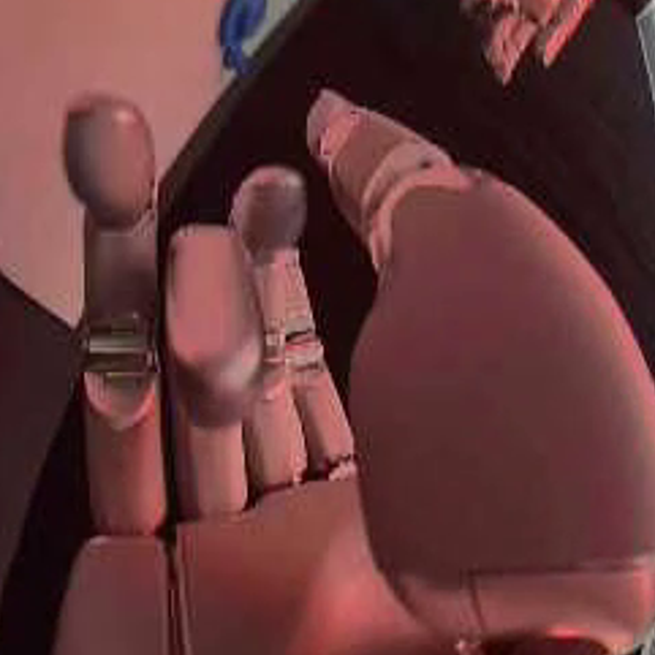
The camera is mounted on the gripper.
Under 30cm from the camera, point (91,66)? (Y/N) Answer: Y
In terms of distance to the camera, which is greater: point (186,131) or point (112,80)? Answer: point (186,131)
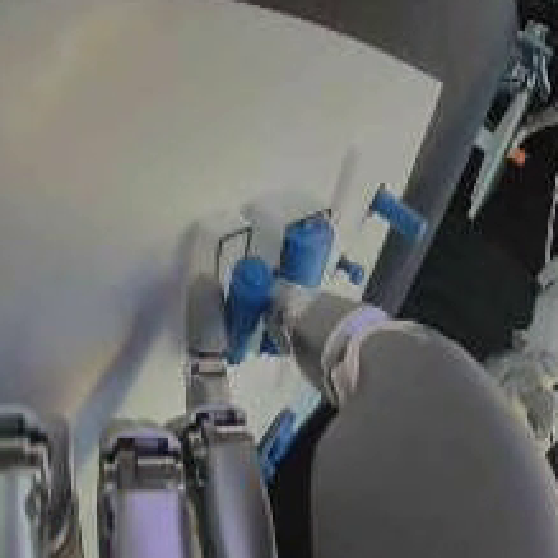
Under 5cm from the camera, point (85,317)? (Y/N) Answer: N
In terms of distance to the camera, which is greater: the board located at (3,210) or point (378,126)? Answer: point (378,126)
